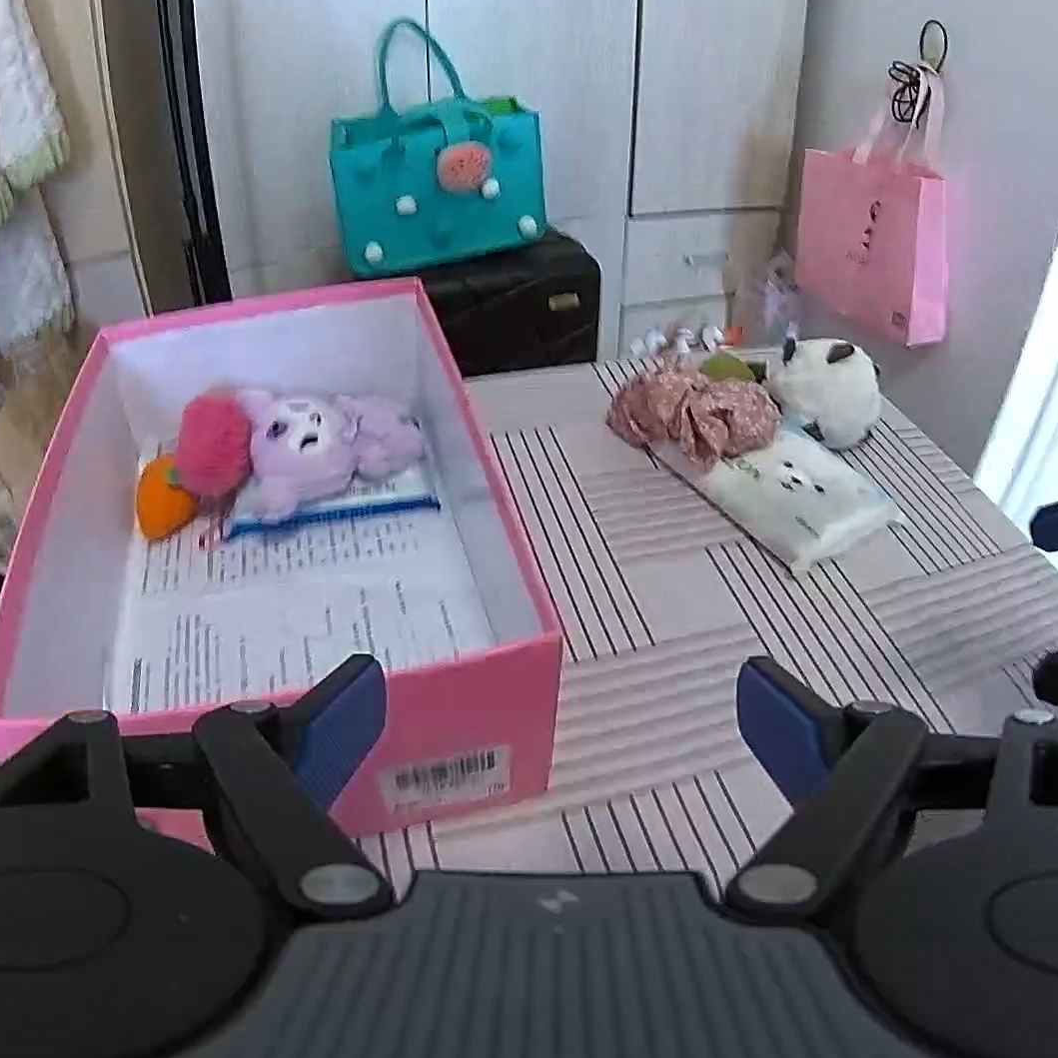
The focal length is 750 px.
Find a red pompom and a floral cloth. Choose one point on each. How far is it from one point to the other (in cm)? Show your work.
Red pompom: pixel (215, 445), depth: about 38.1 cm
Floral cloth: pixel (695, 409), depth: about 43.5 cm
Gap in the image plane: about 27.1 cm
Depth gap = 43.5 - 38.1 = 5.4 cm
Distance = sqrt(gap in the image plane^2 + depth gap^2) = sqrt(27.1^2 + 5.4^2) = 27.6 cm
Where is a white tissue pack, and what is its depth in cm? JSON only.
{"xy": [800, 494], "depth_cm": 43.1}
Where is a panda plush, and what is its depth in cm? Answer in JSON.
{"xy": [830, 389], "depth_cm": 46.7}
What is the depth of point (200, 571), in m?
0.383
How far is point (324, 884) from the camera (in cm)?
5.8
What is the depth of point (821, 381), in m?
0.468
